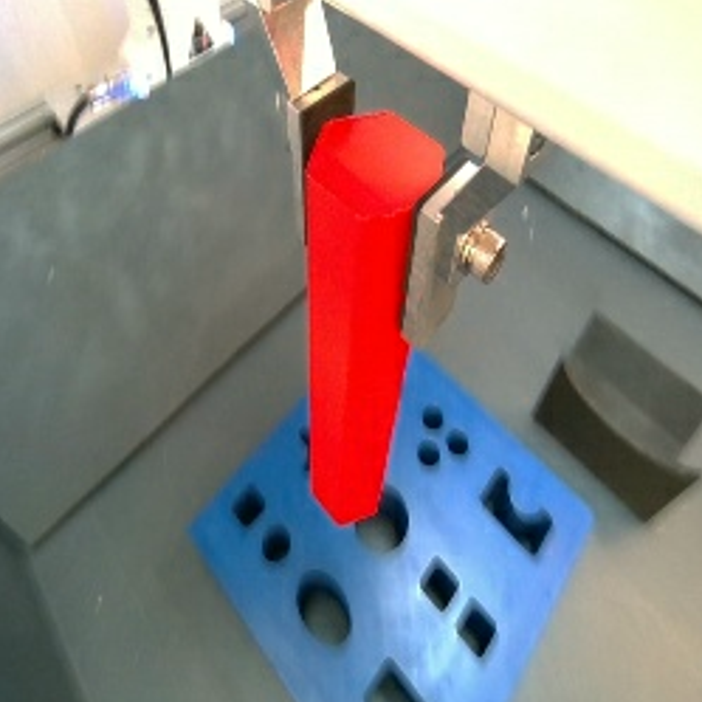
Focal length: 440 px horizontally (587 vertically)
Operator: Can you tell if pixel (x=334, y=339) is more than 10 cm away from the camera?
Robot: yes
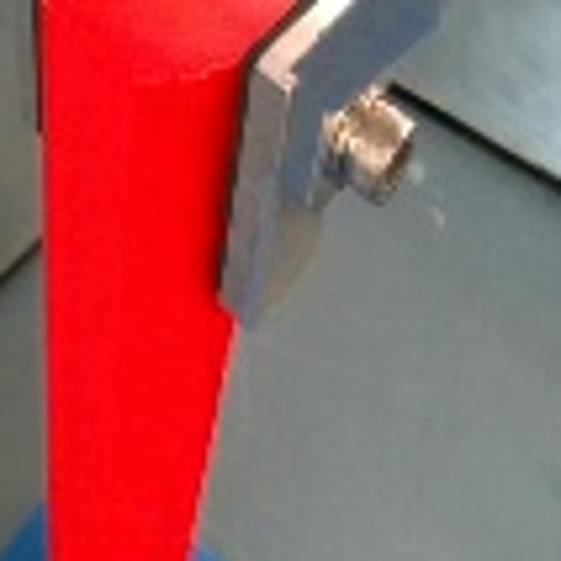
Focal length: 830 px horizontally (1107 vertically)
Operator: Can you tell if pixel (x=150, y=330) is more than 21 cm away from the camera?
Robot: no
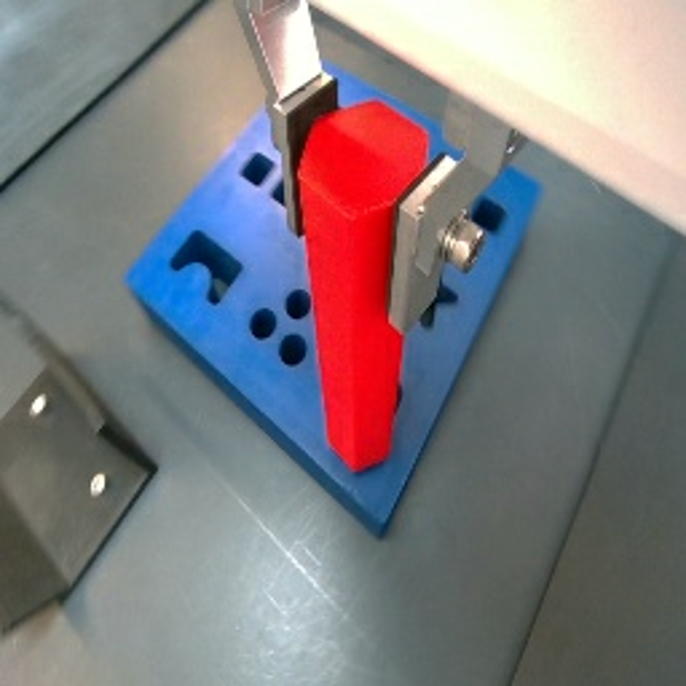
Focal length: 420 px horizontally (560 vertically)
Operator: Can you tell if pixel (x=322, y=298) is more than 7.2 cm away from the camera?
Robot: yes
